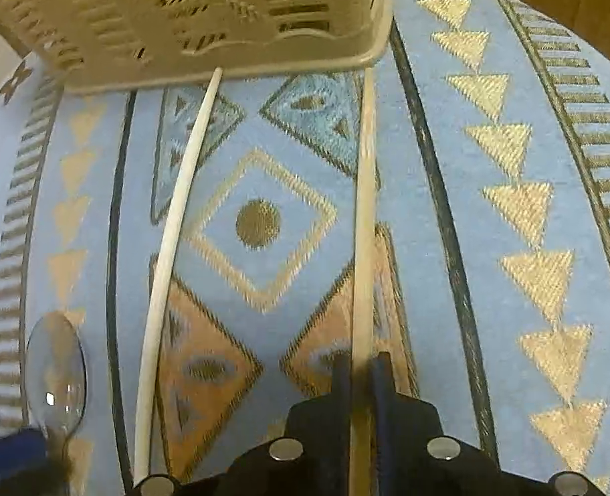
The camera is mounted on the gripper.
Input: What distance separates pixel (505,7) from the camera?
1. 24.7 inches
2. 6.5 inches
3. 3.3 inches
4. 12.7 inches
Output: 2
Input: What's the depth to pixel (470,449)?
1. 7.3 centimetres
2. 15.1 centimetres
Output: 1
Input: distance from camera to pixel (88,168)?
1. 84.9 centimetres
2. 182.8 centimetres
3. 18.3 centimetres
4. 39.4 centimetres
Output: 3
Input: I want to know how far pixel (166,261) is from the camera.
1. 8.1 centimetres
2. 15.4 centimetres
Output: 2
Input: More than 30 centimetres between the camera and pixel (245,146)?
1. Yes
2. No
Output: 2
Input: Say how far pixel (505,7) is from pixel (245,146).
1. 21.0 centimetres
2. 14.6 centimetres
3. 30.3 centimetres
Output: 2
